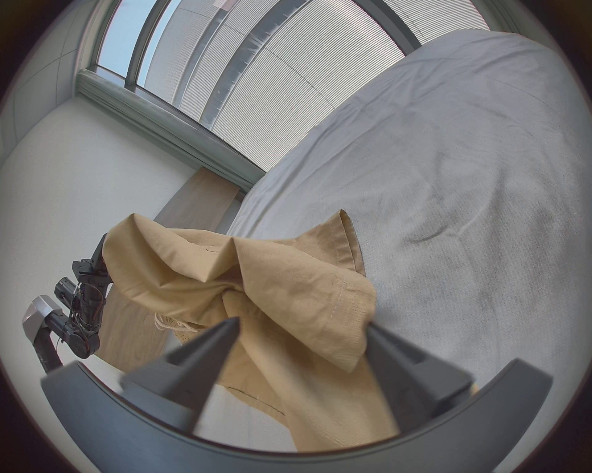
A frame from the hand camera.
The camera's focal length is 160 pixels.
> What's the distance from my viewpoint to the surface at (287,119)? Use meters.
0.955 m from the camera.
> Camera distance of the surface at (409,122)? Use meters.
Estimated at 0.209 m.
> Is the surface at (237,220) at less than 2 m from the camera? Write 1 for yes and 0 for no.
1
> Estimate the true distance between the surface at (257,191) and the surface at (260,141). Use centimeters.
Best guess: 43.7 cm.
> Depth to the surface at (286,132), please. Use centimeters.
That's 102.4 cm.
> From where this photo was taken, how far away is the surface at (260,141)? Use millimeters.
I'd say 1100 mm.
